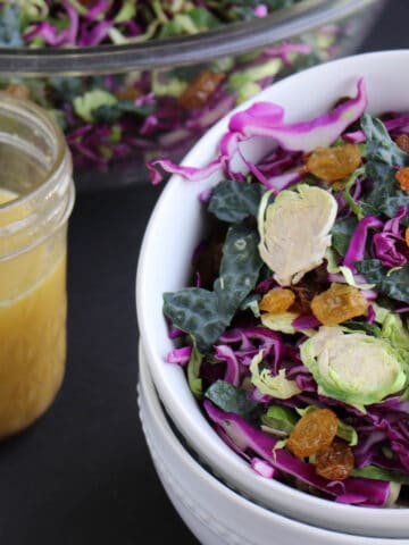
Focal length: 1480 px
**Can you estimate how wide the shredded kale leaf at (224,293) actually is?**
1.6 centimeters.

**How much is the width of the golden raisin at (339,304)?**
1.1 centimeters.

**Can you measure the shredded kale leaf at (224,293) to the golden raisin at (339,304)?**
3.5 centimeters.

